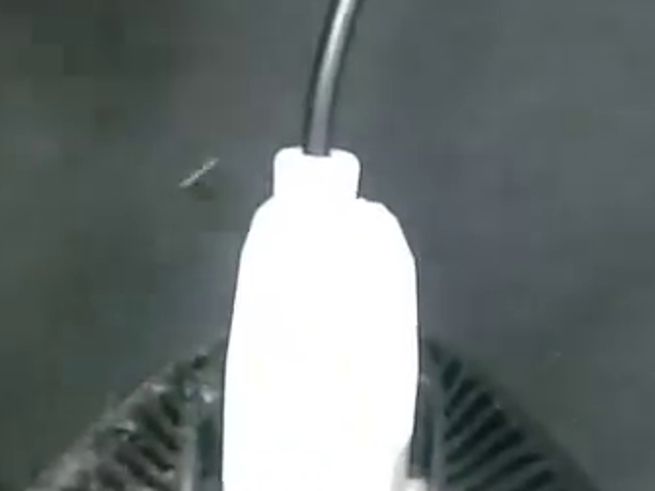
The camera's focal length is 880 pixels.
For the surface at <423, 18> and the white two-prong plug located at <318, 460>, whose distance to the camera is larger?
the surface at <423, 18>

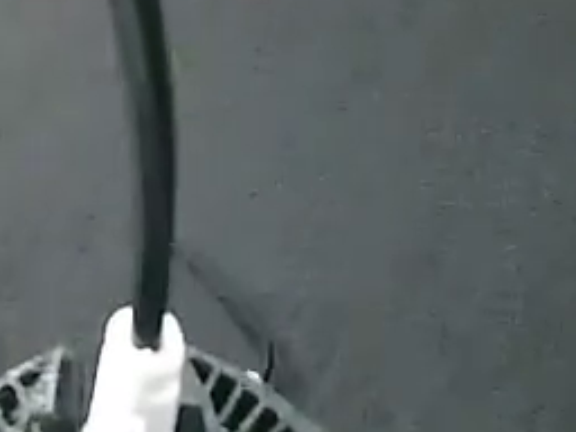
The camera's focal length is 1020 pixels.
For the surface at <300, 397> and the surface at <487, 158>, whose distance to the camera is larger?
the surface at <487, 158>

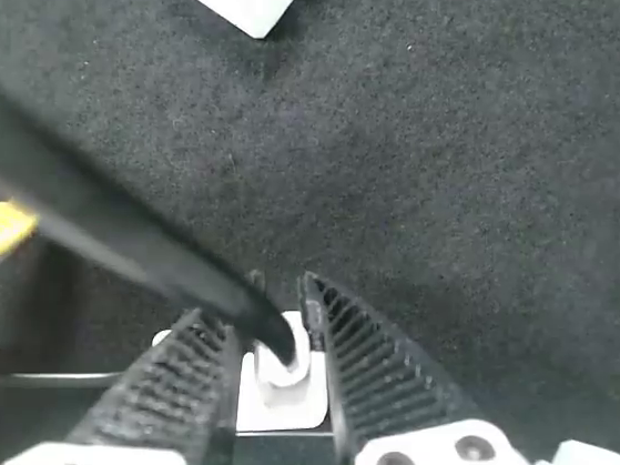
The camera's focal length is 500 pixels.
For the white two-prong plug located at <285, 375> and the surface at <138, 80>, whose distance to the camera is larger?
the surface at <138, 80>

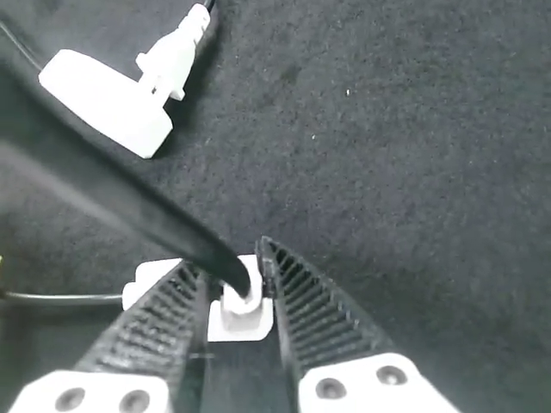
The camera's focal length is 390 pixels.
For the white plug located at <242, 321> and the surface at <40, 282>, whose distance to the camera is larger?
the surface at <40, 282>

